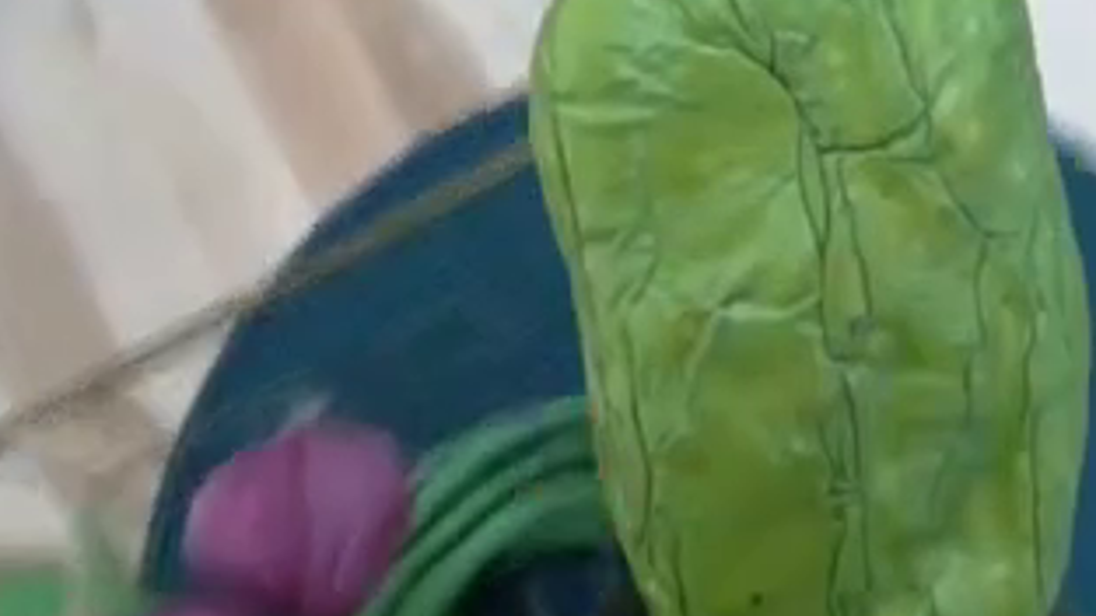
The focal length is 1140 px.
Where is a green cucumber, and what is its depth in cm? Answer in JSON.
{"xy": [828, 372], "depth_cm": 8.4}
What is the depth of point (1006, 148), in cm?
8.4
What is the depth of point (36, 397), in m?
0.429
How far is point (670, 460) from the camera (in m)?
0.087
